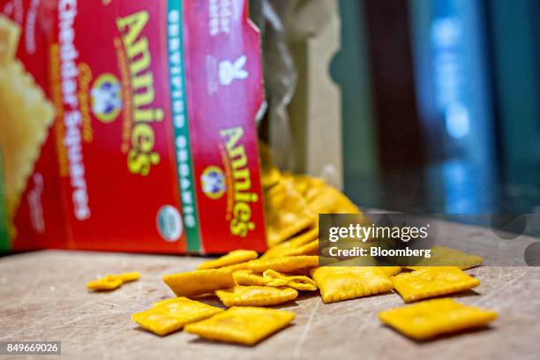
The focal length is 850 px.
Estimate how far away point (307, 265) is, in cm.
28.2
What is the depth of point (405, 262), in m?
0.29
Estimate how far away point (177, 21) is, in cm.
32.4
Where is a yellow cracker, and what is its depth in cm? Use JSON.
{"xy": [435, 318], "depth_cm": 22.9}
